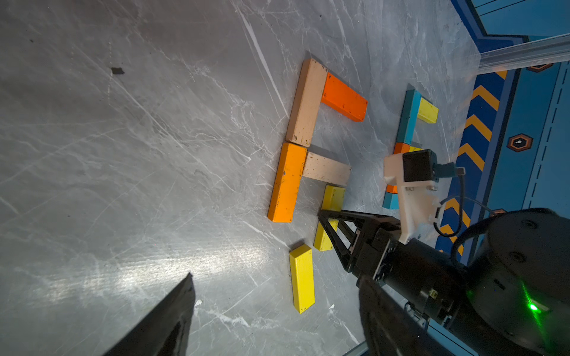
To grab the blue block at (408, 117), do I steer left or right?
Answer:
The answer is right.
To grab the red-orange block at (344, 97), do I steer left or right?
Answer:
The answer is right.
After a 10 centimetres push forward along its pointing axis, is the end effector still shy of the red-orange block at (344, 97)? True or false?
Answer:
true
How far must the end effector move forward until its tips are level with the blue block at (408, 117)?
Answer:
Around 0.307 metres forward.
